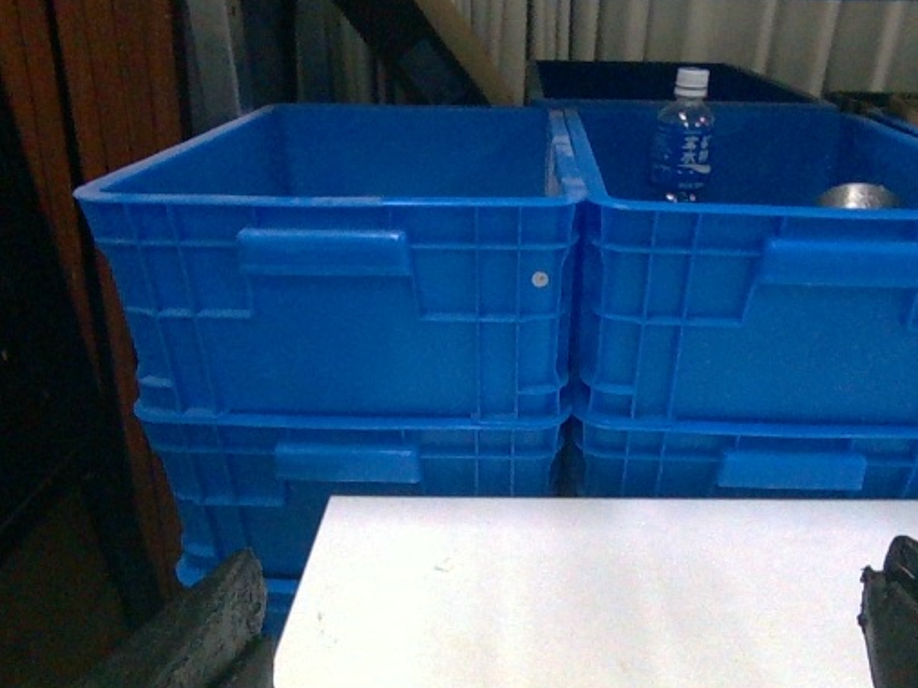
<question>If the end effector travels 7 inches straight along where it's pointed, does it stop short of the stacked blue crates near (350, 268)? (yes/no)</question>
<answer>Yes</answer>
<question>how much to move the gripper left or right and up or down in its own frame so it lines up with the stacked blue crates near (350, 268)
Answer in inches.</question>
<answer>4.0 inches to the left, 3.2 inches down</answer>
